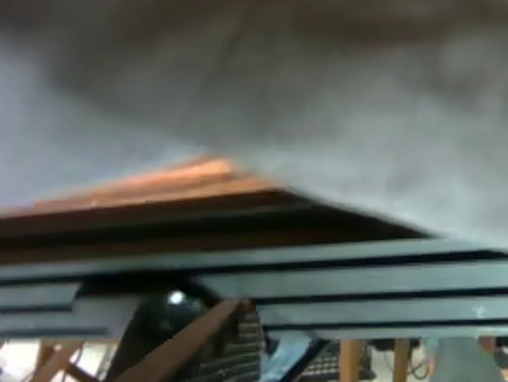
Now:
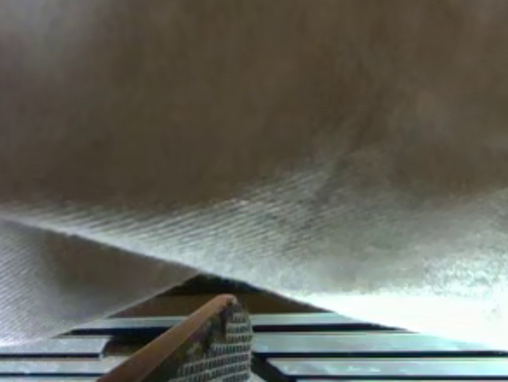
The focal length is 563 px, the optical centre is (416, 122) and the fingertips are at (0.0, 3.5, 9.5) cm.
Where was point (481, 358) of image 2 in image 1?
[435, 299]
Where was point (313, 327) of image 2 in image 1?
[273, 265]
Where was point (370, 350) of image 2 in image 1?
[330, 292]
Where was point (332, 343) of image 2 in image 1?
[294, 285]
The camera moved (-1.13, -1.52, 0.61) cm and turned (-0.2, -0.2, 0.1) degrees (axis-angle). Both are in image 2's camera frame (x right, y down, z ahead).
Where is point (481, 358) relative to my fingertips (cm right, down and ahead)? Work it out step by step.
Match in image 1: (435, 299)
Lens distortion: small
With the camera's turn undone = (435, 299) rotated by (0.2, 0.2, -0.1) degrees = (437, 297)
Parallax in y = 297 - 358 = -61 px
Pixels from centre = 297 - 122 = 175 px
Depth = (focal length * move down - pixels from centre * move ahead) / parallax = (563 * (-1.52) - 175 * 0.61) / (-61) = (-855.76 - 106.75) / (-61) = -962.51 / (-61) = 15.8 cm
Right of the camera = (x - centre x) * depth / focal length = (481 - 416) * 15.8 / 563 = 1.8 cm
Down from the camera = (y - centre y) * depth / focal length = (358 - 122) * 15.8 / 563 = 6.6 cm
From the fingertips = (right, down, depth) - fingertips = (1.8, 6.6, 15.8) - (0.0, 3.5, 9.5) = (1.8, 3.1, 6.3) cm
Is that point where the fingertips would close? no
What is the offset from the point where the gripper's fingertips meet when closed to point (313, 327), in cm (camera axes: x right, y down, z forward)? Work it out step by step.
Match in image 1: (273, 265)
Lens distortion: small
With the camera's turn undone = (273, 265) rotated by (0.2, 0.2, -0.1) degrees = (275, 263)
Parallax in y = 263 - 327 = -64 px
Pixels from centre = 263 - 122 = 141 px
Depth = (focal length * move down - pixels from centre * move ahead) / parallax = (563 * (-1.52) - 141 * 0.61) / (-64) = (-855.76 - 86.01) / (-64) = -941.77 / (-64) = 14.7 cm
Right of the camera = (x - centre x) * depth / focal length = (313 - 416) * 14.7 / 563 = -2.7 cm
Down from the camera = (y - centre y) * depth / focal length = (327 - 122) * 14.7 / 563 = 5.4 cm
From the fingertips = (right, down, depth) - fingertips = (-2.7, 5.4, 14.7) - (0.0, 3.5, 9.5) = (-2.7, 1.9, 5.2) cm
Is that point where the fingertips would close? no
